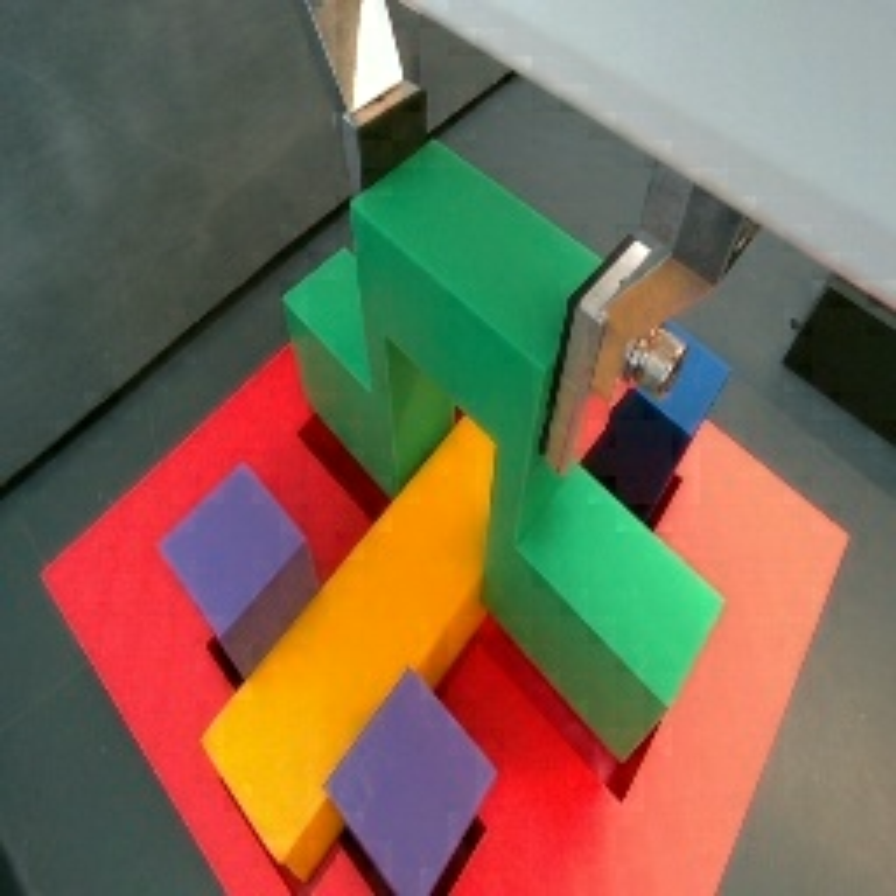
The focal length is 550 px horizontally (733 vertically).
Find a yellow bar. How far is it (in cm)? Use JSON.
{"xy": [407, 596], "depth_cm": 17.6}
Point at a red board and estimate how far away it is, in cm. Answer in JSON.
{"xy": [551, 827], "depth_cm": 17.3}
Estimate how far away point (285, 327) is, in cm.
33.5
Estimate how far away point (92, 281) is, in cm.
29.4
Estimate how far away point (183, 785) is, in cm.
17.5
